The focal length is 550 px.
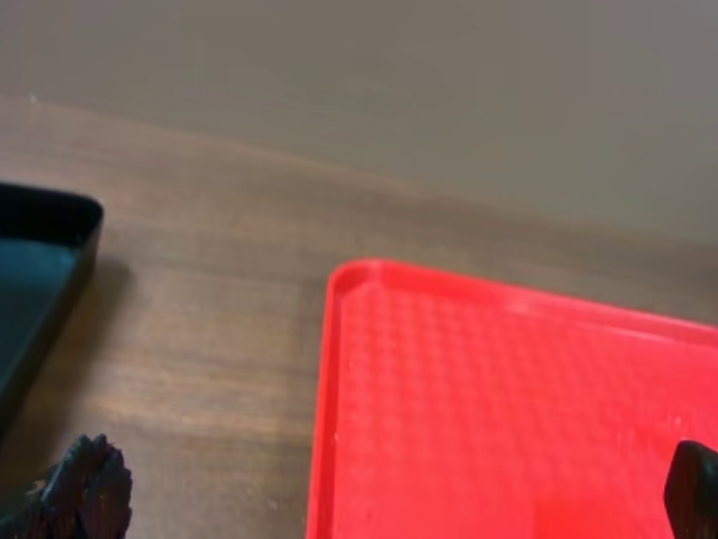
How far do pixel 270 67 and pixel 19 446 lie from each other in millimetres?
411

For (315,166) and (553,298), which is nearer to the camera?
(553,298)

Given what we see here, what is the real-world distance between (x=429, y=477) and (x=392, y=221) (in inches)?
11.15

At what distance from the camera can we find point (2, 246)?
360 mm

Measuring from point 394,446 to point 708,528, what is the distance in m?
0.228

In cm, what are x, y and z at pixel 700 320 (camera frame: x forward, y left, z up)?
(49.8, -32.9, -4.9)

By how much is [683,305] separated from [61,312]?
529 mm

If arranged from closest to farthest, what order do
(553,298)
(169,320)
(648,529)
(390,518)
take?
1. (390,518)
2. (648,529)
3. (169,320)
4. (553,298)

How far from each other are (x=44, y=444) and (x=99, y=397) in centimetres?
3.4

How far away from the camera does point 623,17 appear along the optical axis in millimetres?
529

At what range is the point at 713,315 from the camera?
0.515 m

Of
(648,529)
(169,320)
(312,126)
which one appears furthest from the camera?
(312,126)

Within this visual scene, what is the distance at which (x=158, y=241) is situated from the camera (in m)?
0.409

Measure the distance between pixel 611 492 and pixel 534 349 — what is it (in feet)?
0.397

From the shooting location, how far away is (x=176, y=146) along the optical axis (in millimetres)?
546

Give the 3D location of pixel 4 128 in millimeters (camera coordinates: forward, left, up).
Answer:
(496, 308, 123)

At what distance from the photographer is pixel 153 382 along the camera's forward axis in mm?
299

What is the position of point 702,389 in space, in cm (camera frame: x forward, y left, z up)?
(40.2, -26.8, -9.3)

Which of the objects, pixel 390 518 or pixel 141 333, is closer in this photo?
pixel 390 518

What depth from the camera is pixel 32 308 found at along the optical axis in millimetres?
321

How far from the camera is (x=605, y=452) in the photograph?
32.5 cm

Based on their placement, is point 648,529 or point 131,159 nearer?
point 648,529

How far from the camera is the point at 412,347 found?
0.369 meters
